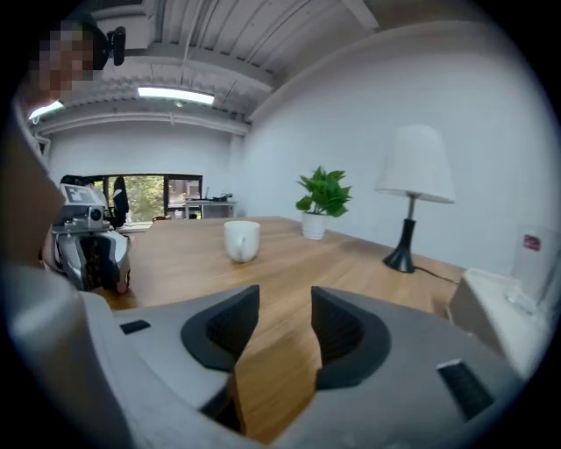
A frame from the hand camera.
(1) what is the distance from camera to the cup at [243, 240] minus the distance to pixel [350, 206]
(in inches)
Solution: approx. -31.3 inches
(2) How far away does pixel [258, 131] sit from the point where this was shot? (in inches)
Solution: approx. 91.5 inches
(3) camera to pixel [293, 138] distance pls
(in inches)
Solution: approx. 60.9 inches
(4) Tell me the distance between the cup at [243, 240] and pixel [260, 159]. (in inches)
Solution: approx. 91.8 inches
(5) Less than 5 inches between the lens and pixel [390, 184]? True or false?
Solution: false
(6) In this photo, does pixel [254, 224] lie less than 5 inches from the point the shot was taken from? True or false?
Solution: false
